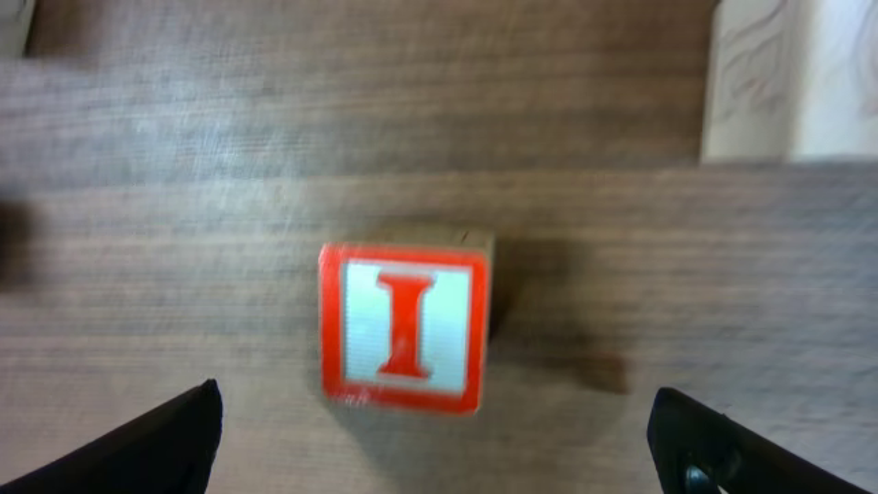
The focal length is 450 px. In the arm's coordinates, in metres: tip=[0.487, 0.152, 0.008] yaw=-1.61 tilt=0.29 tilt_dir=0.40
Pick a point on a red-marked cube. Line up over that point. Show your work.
Red-marked cube: at (404, 280)
Where the gripper would land: (442, 376)
Offset right in the image ≈ -0.003 m
Offset up in the image ≈ 0.032 m
Image right, in the arm's axes = (cos(yaw), sin(yaw)) = (cos(-1.61), sin(-1.61)) = (-0.039, -0.999)
Image up, in the arm's axes = (-sin(yaw), cos(yaw)) = (0.999, -0.039)
Move = offset right × image right + offset up × image up = -0.003 × (-0.039, -0.999) + 0.032 × (0.999, -0.039) = (0.032, 0.002) m
New position = tip + move = (0.487, 0.152) + (0.032, 0.002) = (0.519, 0.154) m
Distance to move = √(0.032² + 0.002²) = 0.032 m
Lined up already (within 0.02 m)? 0.032 ≥ 0.02, so no
